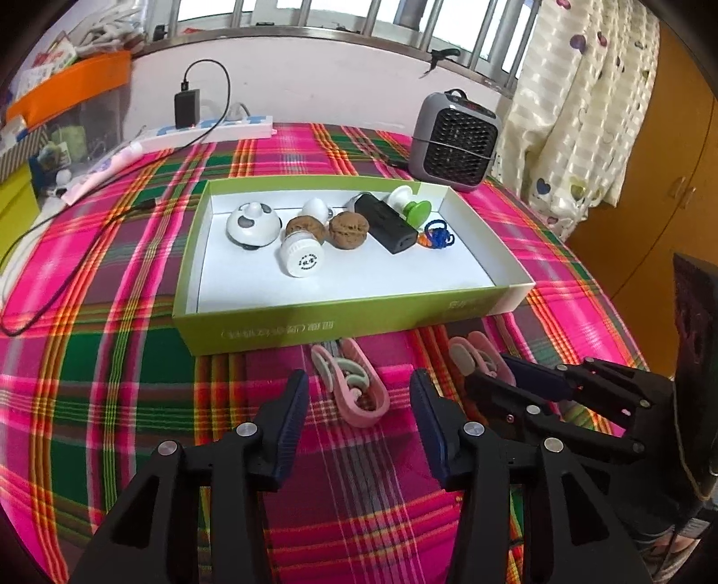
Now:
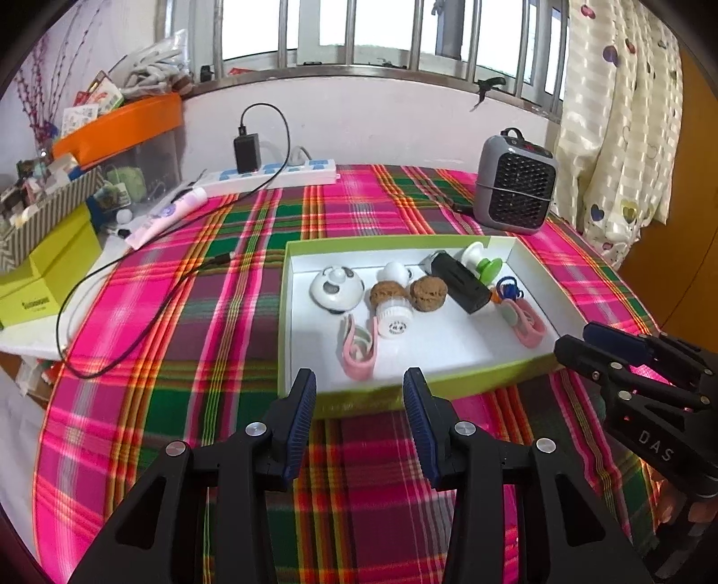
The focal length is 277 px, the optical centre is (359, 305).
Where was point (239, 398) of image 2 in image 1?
[146, 335]
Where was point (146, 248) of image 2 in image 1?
[80, 203]
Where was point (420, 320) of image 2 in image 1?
[337, 257]
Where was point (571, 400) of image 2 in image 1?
[507, 346]
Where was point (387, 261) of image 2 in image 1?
[307, 199]
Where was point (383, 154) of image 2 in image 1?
[324, 115]
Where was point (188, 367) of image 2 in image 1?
[103, 309]
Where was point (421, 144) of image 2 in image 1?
[364, 106]
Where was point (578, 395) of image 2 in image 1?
[516, 343]
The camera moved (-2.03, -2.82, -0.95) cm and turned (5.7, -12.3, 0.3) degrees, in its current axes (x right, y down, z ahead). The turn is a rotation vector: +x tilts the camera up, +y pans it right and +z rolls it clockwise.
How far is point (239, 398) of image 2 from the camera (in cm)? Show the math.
In image 1: (146, 335)
Lens distortion: too large to triangulate
Depth: about 16.5 cm
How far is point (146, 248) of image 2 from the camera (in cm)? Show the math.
In image 1: (80, 203)
Lens distortion: too large to triangulate
Depth: about 28.8 cm
